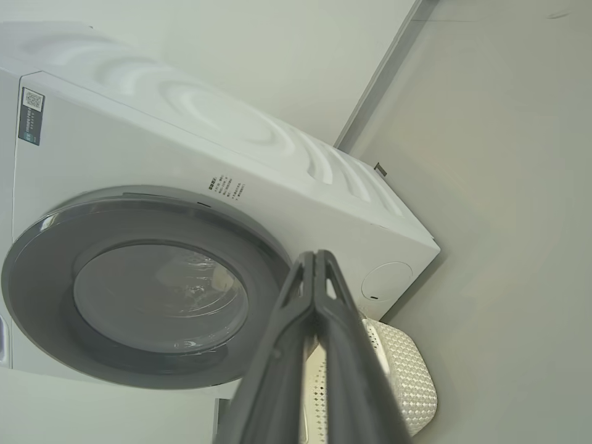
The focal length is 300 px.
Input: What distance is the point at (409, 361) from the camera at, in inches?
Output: 18.8 inches
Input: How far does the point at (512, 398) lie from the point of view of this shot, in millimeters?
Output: 406 millimeters
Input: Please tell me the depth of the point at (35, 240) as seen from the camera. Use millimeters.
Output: 371 millimeters
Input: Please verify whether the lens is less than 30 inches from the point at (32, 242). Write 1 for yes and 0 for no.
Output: 1
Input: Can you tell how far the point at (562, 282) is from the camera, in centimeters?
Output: 39.1 centimeters
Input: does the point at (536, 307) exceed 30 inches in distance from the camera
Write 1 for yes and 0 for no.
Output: 0
